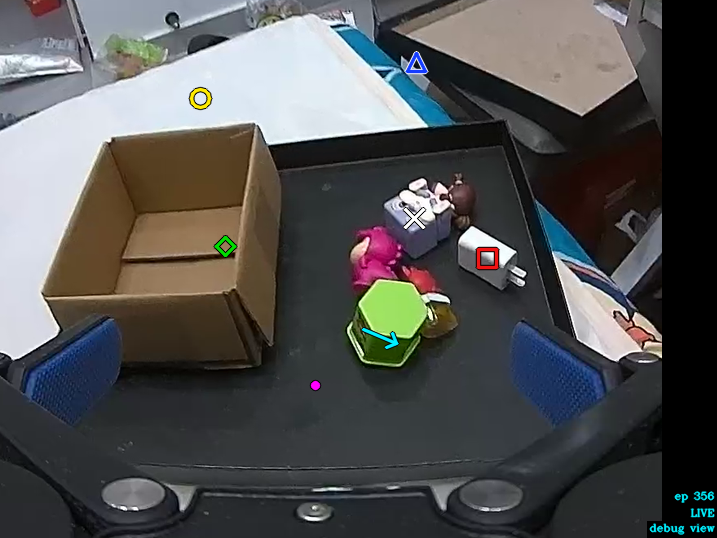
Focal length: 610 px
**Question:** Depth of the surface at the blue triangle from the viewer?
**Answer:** roughly 0.794 metres

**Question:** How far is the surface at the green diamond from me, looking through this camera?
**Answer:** roughly 0.569 metres

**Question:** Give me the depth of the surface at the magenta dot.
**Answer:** roughly 0.474 metres

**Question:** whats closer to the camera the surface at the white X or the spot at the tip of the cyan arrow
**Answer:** the spot at the tip of the cyan arrow

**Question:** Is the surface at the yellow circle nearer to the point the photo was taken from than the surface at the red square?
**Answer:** no

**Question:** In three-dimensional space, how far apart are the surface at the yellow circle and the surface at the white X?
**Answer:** roughly 0.385 metres

